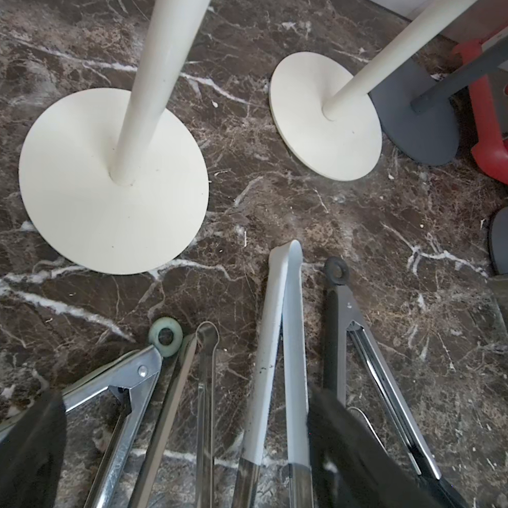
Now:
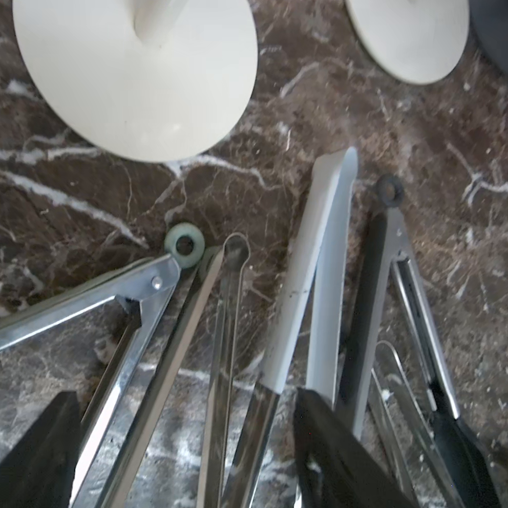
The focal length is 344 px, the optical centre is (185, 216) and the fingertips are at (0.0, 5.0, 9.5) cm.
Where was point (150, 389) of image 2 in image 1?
[141, 471]
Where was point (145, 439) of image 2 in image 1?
out of view
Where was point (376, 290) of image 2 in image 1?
[338, 359]
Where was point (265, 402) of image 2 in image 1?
[248, 477]
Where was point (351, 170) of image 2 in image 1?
[296, 258]
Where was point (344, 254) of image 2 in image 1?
[302, 329]
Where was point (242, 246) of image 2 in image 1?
[213, 332]
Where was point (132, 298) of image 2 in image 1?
[123, 387]
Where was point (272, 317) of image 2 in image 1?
[249, 394]
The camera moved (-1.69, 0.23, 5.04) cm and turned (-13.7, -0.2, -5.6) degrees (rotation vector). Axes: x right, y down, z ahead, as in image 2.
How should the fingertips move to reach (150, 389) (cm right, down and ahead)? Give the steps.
In image 1: (141, 471)
Lens distortion: small, but non-square pixels can throw off triangulation
Estimated depth ≈ 17.1 cm
Right of the camera ≈ -1.7 cm
Down from the camera ≈ 8.0 cm
Offset = (right, down, depth) − fingertips = (-1.7, 8.0, 17.1) − (0.0, 5.0, 9.5) = (-1.7, 3.0, 7.6) cm
Between the fingers? no
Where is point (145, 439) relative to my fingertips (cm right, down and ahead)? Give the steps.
In image 1: out of view, so can't triangulate
Estimated depth ≈ 16.5 cm
Right of the camera ≈ -1.9 cm
Down from the camera ≈ 10.0 cm
Offset = (right, down, depth) − fingertips = (-1.9, 10.0, 16.5) − (0.0, 5.0, 9.5) = (-1.9, 5.0, 7.0) cm
Between the fingers? no
